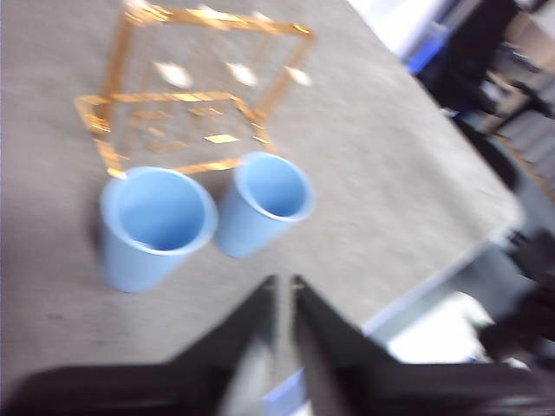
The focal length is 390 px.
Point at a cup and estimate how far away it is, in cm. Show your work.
Position in the image: (269, 197)
Endpoints: (246, 255), (285, 160)
Size in the image = √((285 - 246)² + (255 - 160)²) = 103 px
Real size ≈ 11.7 cm
Depth = focal length × real size / size in the image = 390 × 11.7 / 103 = 44.3 cm
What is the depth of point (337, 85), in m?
0.789
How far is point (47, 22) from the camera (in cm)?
52.5
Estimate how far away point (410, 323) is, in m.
0.531
